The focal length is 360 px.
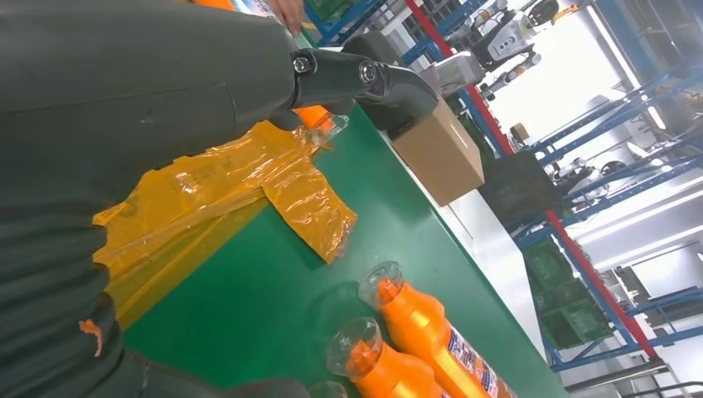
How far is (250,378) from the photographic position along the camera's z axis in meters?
0.275

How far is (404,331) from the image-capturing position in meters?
0.401

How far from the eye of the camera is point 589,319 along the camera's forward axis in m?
2.458

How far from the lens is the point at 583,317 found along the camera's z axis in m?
2.461

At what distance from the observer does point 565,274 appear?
2425 mm

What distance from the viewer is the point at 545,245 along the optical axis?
2.414 metres

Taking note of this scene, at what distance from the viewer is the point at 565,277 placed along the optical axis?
7.966ft
